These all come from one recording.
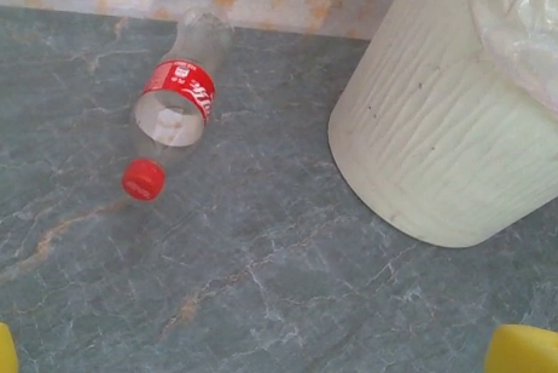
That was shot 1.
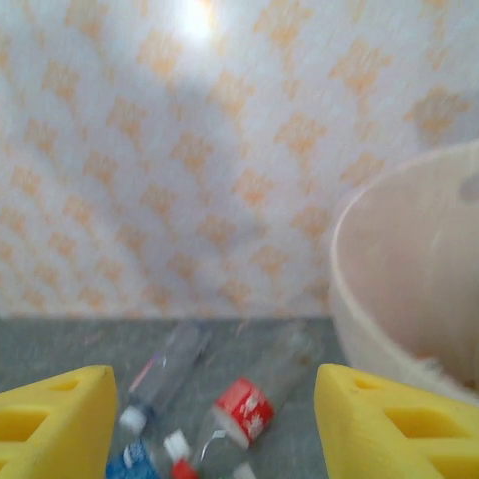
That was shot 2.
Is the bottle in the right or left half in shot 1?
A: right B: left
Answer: B
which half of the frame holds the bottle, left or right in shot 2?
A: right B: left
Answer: B
